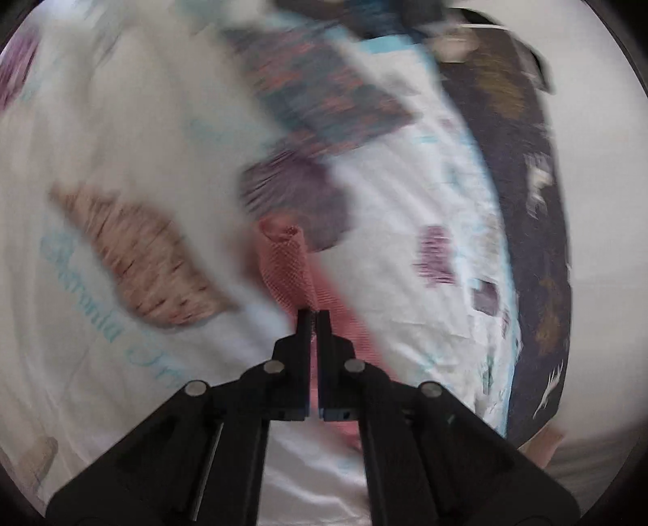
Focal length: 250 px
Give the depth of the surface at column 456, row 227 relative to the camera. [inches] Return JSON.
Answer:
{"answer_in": 16.1}
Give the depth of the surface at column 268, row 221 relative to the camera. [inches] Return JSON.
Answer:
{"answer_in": 6.4}
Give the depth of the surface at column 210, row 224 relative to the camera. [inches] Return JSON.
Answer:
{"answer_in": 5.7}
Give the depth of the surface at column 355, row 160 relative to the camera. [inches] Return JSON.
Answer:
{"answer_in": 10.0}
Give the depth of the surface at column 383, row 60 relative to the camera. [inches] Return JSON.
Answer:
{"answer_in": 16.4}
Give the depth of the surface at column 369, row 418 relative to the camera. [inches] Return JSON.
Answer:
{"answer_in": 2.2}
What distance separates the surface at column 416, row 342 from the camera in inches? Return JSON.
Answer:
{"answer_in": 8.2}
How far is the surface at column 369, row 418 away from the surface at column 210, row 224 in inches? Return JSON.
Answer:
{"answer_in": 5.3}
